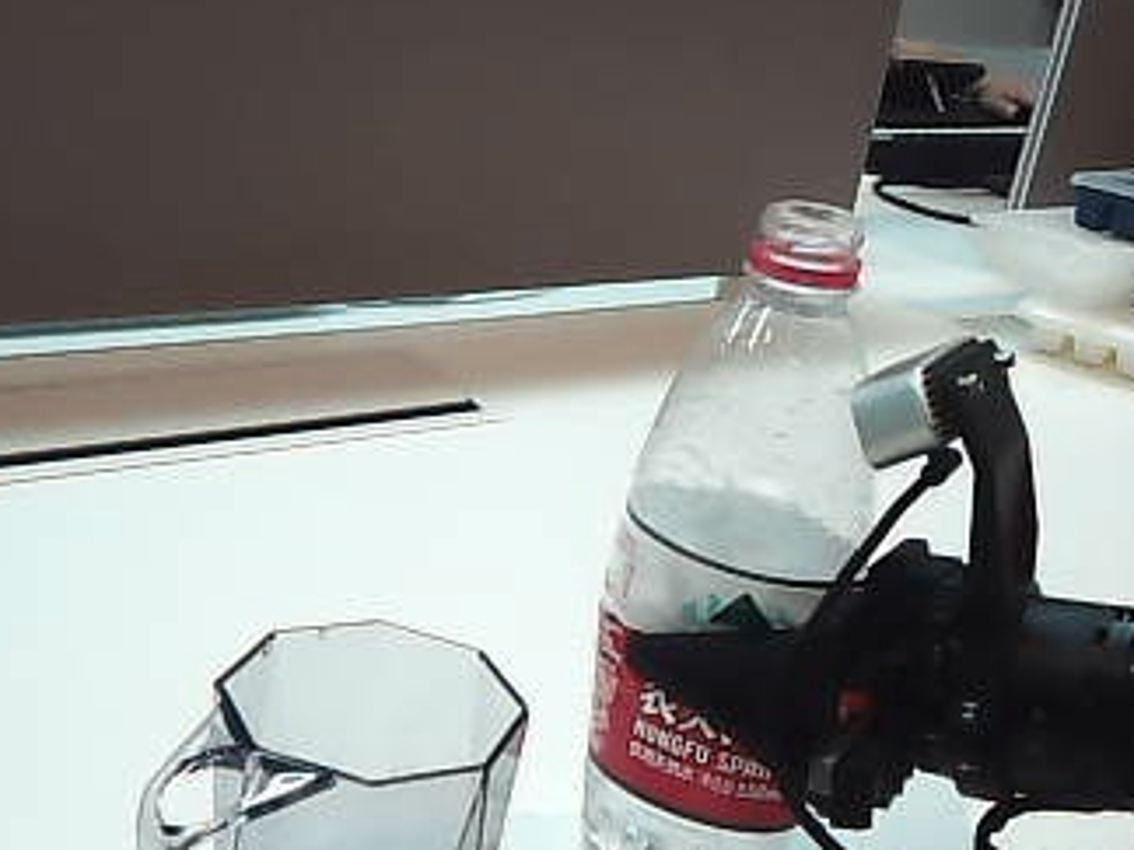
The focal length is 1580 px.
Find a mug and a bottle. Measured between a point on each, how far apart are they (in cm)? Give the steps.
Mug: at (411, 739), depth ~ 45.6 cm
Bottle: at (750, 484), depth ~ 46.0 cm
Difference in the image plane ~ 12.3 cm
Depth difference = 46.0 - 45.6 = 0.4 cm
Distance = sqrt(difference in the image plane**2 + depth difference**2) = sqrt(12.3**2 + 0.4**2) = 12.3 cm
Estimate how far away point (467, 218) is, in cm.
101.3
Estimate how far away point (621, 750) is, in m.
0.506
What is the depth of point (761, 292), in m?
0.456
